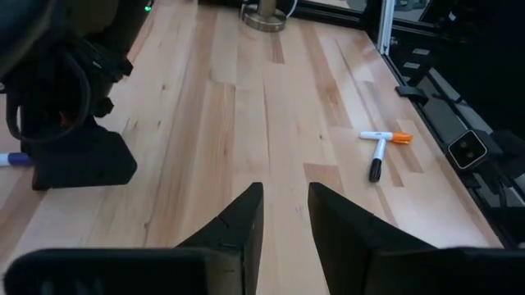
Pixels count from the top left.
The horizontal offset in the image from the tool tip to the orange cap near (402, 138) is 7.6 inches to the right.
From the end effector fingertips to the black cap near (374, 175) it is 10.1 inches.
The orange cap near (402, 138) lies at roughly 15.3 inches from the camera.
